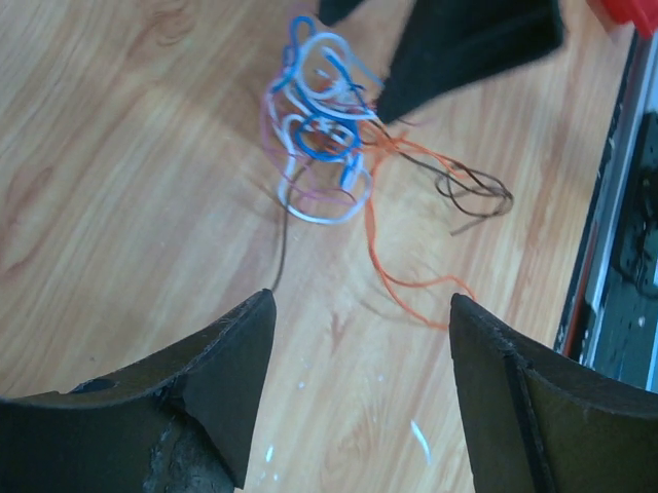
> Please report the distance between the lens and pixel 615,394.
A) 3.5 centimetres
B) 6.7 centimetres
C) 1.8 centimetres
B)
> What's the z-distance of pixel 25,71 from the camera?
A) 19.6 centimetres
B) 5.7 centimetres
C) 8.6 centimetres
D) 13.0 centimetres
A)
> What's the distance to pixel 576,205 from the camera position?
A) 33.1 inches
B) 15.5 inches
B)
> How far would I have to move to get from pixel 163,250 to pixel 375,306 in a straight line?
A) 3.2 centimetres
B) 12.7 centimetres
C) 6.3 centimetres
B)
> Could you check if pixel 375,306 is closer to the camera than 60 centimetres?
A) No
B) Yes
B)
